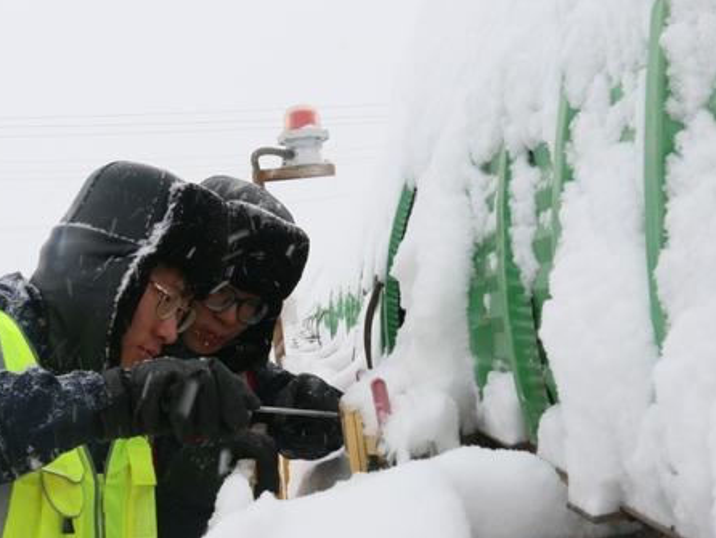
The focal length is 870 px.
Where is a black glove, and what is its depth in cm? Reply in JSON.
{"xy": [175, 399], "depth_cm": 104.2}
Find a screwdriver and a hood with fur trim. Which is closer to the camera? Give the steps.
Screwdriver: pixel (296, 411), depth ~ 130.8 cm
Hood with fur trim: pixel (122, 256), depth ~ 118.5 cm
Compare the depths: 118.5 < 130.8
Answer: hood with fur trim
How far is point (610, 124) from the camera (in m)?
0.76
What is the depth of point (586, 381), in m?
0.71
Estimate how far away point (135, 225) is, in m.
1.22
